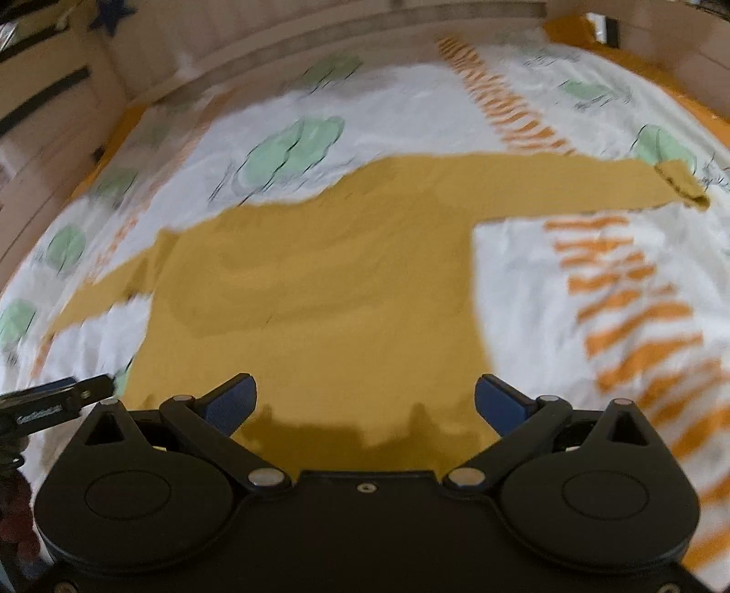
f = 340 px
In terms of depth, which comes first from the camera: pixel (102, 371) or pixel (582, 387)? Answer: It looks like pixel (582, 387) is nearer.
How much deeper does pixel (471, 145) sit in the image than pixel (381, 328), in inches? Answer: Pixel (471, 145) is farther by 6.5 inches.
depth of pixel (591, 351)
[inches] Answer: About 8.3 inches from the camera.
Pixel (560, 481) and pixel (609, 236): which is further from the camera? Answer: Pixel (609, 236) is the farther one.
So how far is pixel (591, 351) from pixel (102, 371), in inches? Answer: approx 21.7 inches
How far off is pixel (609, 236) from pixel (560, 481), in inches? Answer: The distance is about 12.5 inches.
